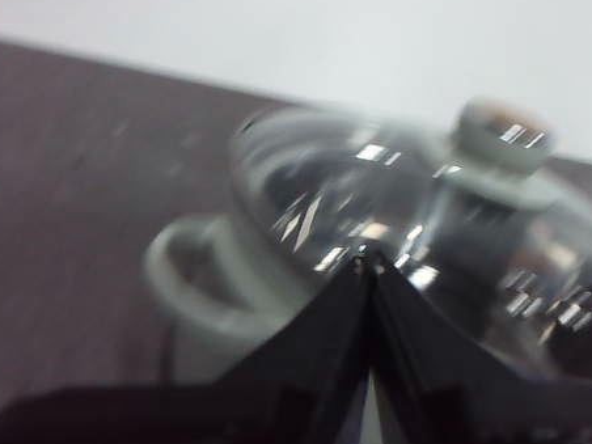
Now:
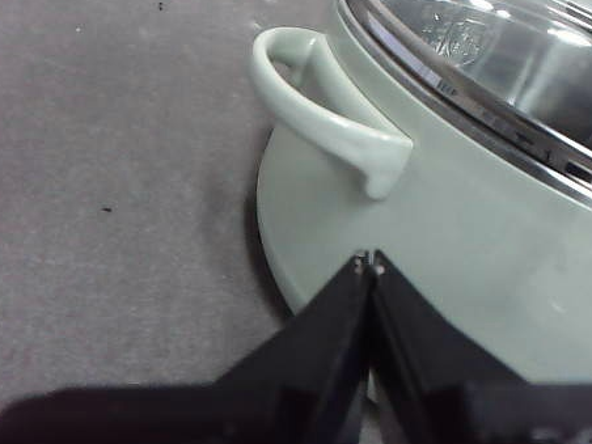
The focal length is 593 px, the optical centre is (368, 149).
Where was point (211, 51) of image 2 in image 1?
[129, 206]
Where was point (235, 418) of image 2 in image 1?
on the gripper
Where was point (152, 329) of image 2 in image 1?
out of view
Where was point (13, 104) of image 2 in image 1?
out of view
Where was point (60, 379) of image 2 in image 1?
out of view
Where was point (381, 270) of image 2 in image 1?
on the gripper
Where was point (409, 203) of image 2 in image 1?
hidden
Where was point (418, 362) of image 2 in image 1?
on the gripper
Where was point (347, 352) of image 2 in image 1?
on the gripper
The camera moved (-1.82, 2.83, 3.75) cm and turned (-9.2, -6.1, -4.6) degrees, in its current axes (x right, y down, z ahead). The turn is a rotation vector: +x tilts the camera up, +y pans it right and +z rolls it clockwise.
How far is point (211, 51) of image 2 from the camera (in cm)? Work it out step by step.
Match in image 1: (129, 206)
Lens distortion: small
Corrected for the turn = (129, 206) rotated by (9.2, 6.1, 4.6) degrees = (200, 94)
Parallax in y = 94 − 51 = 43 px
Pixels from centre = 94 − 149 = -55 px
Depth = (focal length × move down − pixels from centre × move ahead) / parallax = (593 × 2.83 − (-55) × 3.75) / 43 = (1678.19 − (-206.25)) / 43 = 1884.44 / 43 = 43.8 cm
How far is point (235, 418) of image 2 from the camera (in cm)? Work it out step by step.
Match in image 1: it moves with the camera, so can't triangulate
Depth ≈ 5.4 cm
